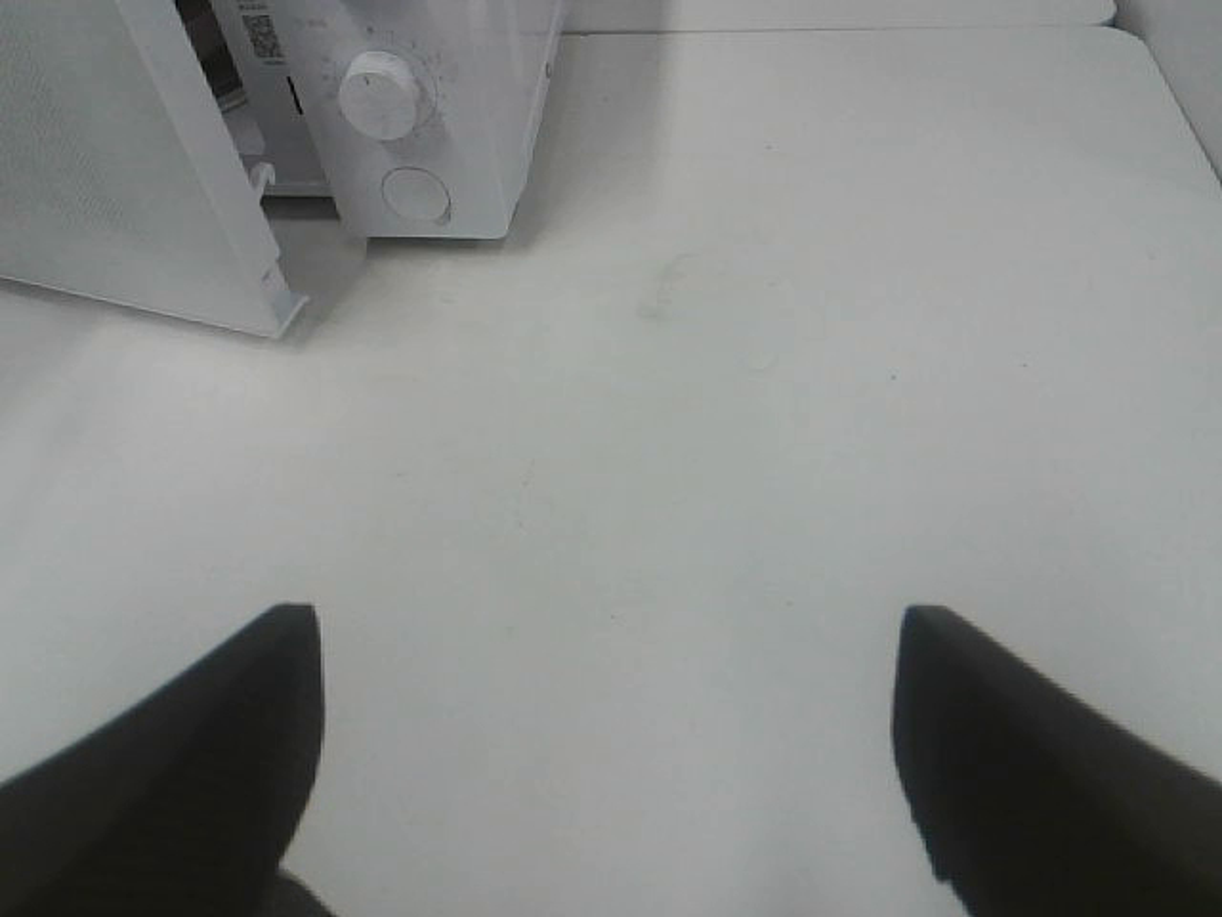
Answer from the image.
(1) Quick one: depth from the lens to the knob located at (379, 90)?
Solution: Looks like 44.1 cm.
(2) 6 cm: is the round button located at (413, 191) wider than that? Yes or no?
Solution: no
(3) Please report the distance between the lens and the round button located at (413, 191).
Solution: I'd say 50.6 cm.
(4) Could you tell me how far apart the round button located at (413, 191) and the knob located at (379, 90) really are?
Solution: About 7.1 cm.
